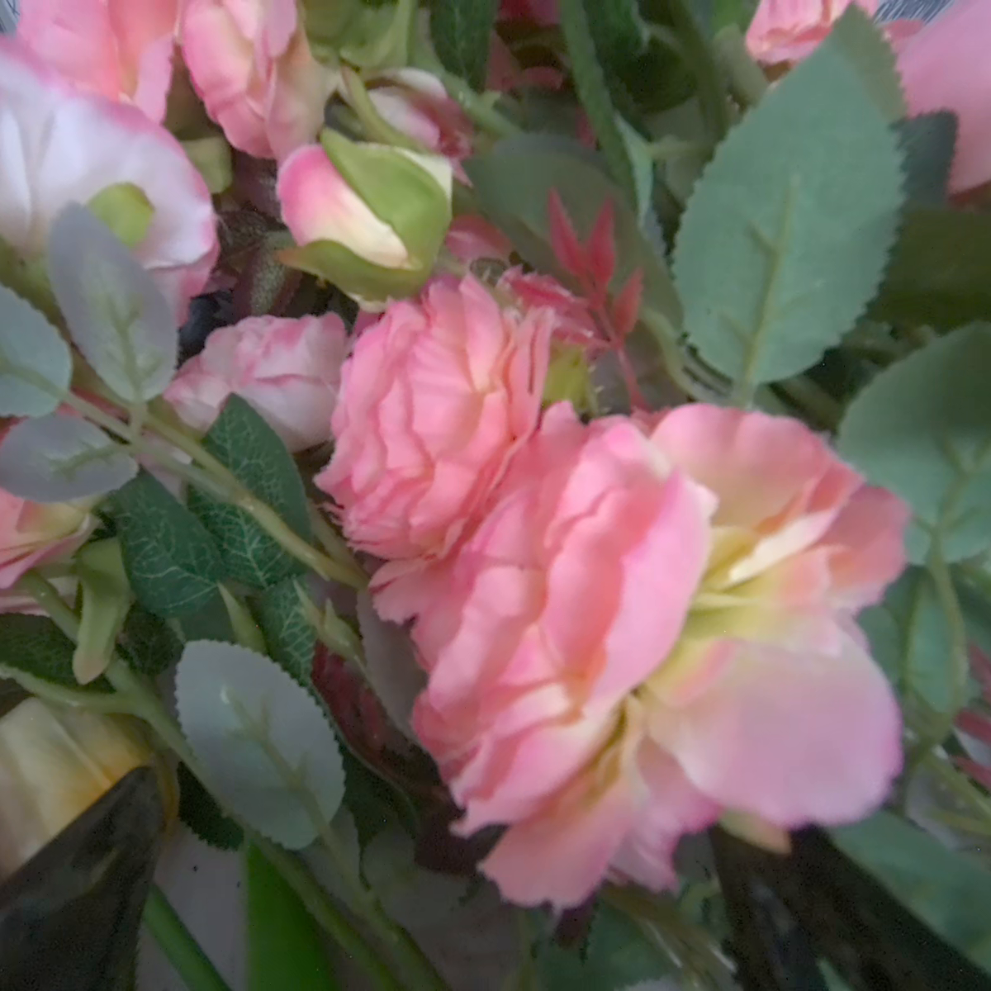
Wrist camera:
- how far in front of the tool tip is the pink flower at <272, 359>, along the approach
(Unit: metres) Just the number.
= 0.056
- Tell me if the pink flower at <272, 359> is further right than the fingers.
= no
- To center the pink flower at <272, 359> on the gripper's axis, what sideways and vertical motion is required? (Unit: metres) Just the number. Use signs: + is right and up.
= (-0.035, 0.056)
